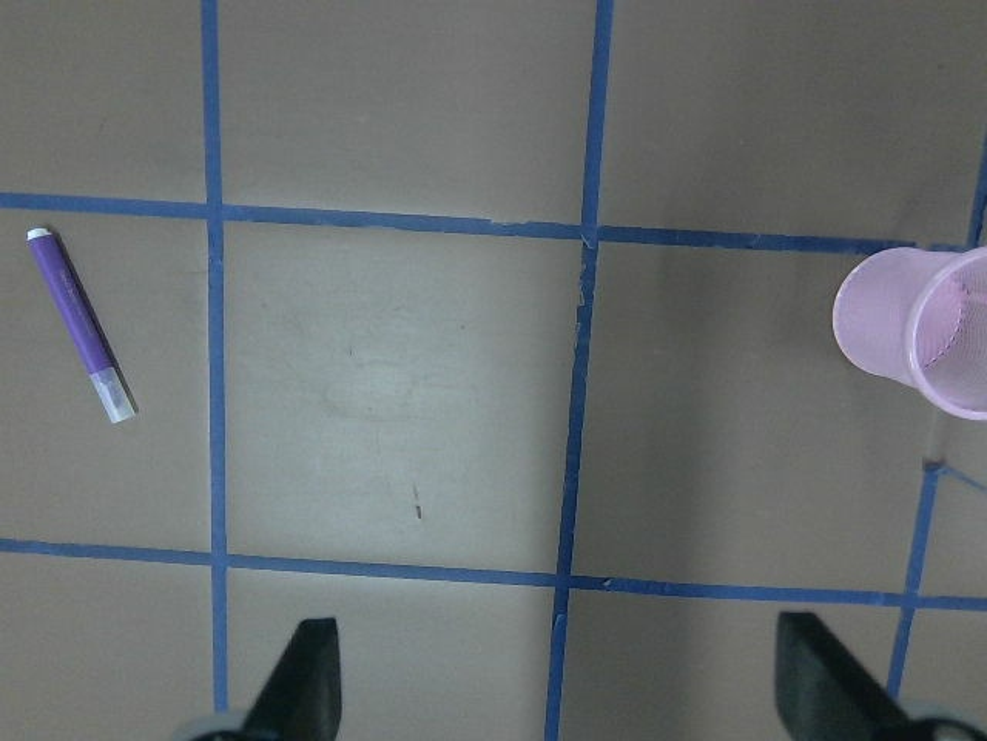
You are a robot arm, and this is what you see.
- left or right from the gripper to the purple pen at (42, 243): left
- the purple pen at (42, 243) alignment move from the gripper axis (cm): left 30.5 / up 10.6
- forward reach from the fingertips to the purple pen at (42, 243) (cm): 30.5
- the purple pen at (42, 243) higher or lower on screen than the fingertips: higher
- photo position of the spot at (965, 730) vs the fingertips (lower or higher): lower
